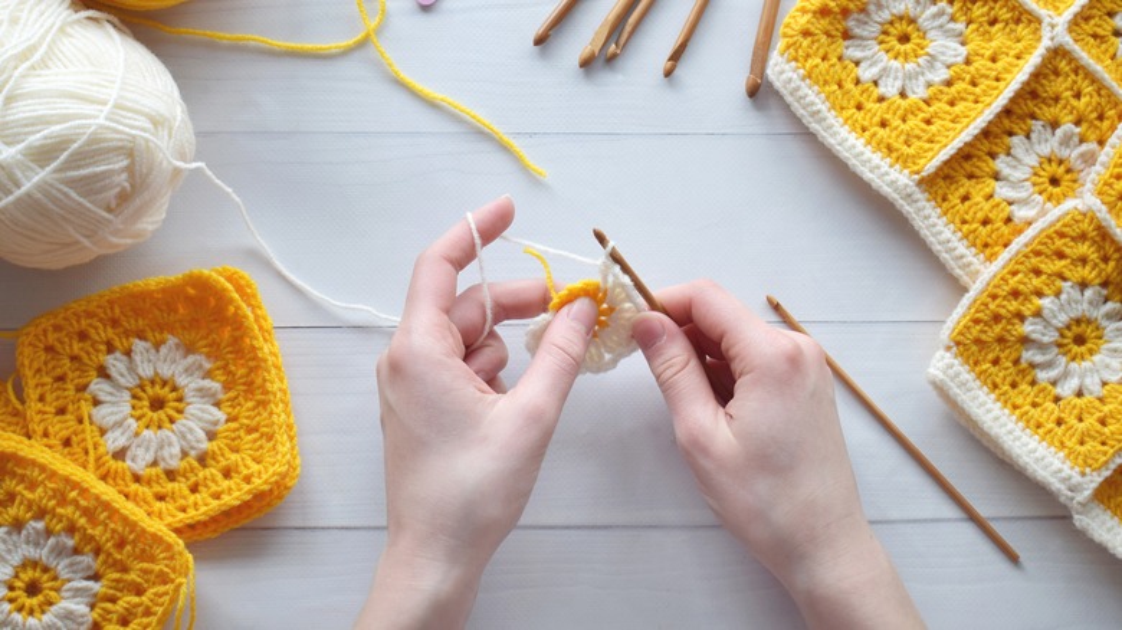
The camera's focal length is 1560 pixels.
(1) How wide is the crocheted granny square at column 166, row 396 where the fingers would close on it?
A: 18 centimeters B: 11 centimeters C: 53 centimeters D: 31 centimeters
Solution: B: 11 centimeters
(2) How far off is the crocheted granny square at column 166, row 396 from whoever took this picture?
A: 68 centimeters B: 103 centimeters
Solution: A: 68 centimeters
